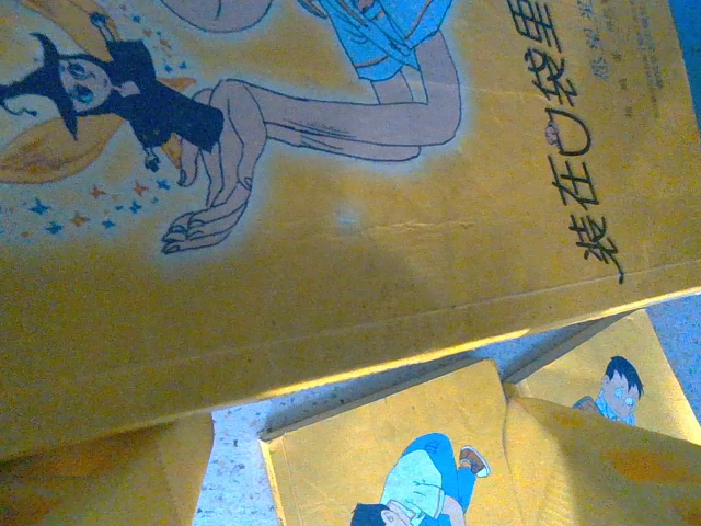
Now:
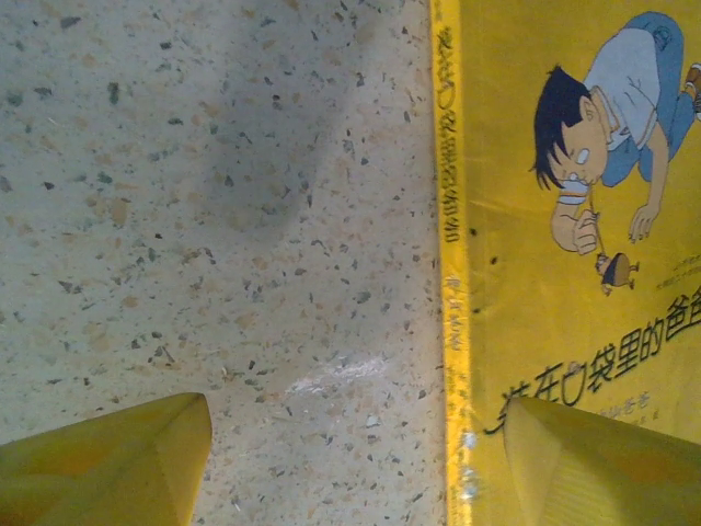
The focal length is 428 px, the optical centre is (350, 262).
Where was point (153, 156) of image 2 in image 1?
out of view
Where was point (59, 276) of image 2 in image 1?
out of view
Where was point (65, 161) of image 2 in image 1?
out of view
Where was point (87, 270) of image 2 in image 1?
out of view
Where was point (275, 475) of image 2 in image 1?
out of view
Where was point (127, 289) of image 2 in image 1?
out of view
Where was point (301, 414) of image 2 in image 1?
out of view
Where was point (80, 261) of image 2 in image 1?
out of view
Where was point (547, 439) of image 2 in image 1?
on the gripper
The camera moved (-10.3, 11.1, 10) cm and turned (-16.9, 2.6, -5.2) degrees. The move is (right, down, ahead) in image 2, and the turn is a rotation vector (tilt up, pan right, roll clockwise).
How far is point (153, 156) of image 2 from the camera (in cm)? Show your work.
Same point in image 1: out of view, so can't triangulate
Depth ≈ 9.3 cm
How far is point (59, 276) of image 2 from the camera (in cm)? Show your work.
Same point in image 1: out of view, so can't triangulate
Depth ≈ 8.7 cm
